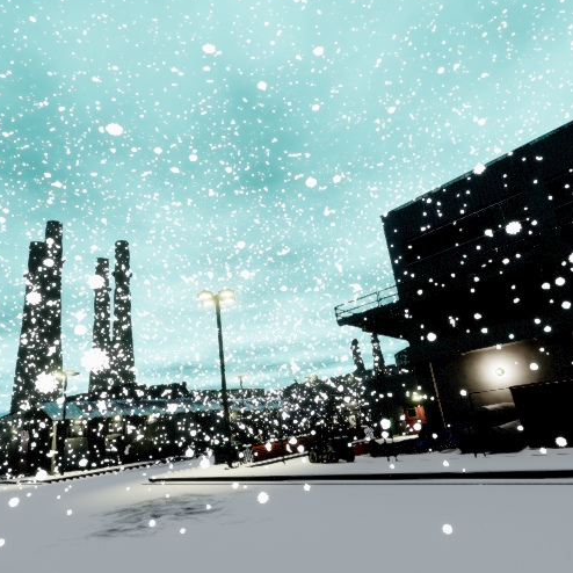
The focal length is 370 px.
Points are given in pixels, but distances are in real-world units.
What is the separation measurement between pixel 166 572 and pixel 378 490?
6511 mm

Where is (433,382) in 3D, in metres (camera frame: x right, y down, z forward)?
(8.70, 5.84, 21.61)

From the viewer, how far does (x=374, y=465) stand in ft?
43.5

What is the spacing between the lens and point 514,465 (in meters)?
9.79

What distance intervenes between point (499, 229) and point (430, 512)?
18527 mm

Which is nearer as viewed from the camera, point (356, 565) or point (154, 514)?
point (356, 565)

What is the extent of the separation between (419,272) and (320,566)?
20965 millimetres

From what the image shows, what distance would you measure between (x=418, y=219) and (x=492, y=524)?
69.1 feet

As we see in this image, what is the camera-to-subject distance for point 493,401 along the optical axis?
19554 millimetres

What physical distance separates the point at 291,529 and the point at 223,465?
16.0 meters

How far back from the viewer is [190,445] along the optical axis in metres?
41.9

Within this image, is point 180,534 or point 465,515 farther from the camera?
point 180,534

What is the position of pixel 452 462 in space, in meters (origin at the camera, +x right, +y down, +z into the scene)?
(5.48, 5.87, 11.76)

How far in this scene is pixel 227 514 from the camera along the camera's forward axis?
9.38m

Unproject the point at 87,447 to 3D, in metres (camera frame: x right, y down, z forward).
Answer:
(-24.72, 20.27, 44.19)

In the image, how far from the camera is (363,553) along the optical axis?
5416 mm

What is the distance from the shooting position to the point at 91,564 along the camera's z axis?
6578mm

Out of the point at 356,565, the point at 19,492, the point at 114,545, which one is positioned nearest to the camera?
the point at 356,565

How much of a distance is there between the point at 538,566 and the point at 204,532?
639 centimetres

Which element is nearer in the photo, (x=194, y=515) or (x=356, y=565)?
(x=356, y=565)

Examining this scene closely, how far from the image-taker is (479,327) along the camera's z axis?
20849mm

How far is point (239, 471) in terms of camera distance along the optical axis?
1716 cm

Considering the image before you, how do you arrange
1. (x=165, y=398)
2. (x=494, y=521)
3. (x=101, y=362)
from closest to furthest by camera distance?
(x=101, y=362), (x=494, y=521), (x=165, y=398)
